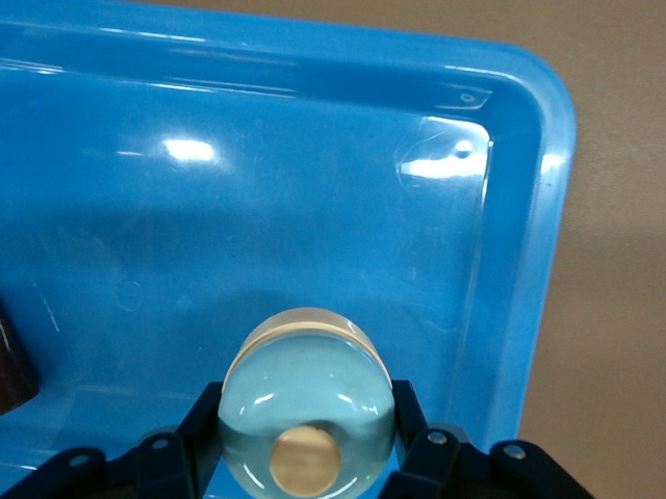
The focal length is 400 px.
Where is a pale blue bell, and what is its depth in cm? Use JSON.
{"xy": [306, 400], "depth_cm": 11.5}
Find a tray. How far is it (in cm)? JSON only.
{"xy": [519, 207], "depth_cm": 17.1}
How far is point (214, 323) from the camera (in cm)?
20.9
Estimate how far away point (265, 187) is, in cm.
19.8
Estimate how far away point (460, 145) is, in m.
0.19
